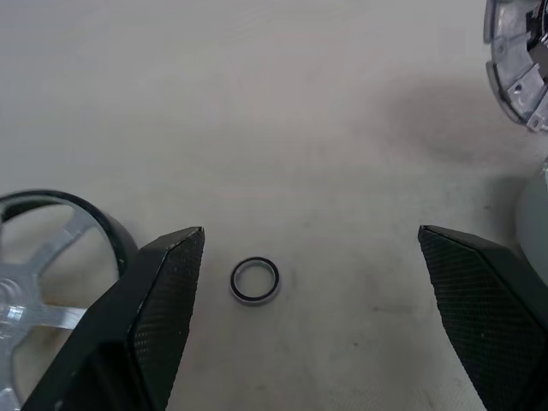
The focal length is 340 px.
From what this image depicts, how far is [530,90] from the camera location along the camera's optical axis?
123mm

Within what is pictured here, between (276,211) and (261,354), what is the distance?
62mm

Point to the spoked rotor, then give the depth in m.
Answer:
(15, 287), 0.100 m

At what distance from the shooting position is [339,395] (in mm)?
105

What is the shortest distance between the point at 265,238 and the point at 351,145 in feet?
0.228

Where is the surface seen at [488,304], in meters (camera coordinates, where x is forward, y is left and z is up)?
(0.068, -0.044, -0.020)

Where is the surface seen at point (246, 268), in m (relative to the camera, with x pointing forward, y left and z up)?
(0.135, 0.011, -0.024)

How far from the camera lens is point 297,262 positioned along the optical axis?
13.6 cm

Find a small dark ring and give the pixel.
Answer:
(254, 280)

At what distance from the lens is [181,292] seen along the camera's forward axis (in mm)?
81

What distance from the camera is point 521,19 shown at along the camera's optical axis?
0.386ft

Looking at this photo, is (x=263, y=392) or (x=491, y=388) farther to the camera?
(x=263, y=392)

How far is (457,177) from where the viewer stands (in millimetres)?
158

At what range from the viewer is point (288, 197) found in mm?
158

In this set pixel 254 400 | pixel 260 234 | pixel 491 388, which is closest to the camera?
pixel 491 388

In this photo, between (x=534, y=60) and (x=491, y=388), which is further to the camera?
(x=534, y=60)

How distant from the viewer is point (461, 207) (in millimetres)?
148

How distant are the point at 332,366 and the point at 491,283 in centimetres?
6.2

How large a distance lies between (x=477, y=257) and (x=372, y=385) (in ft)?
0.186
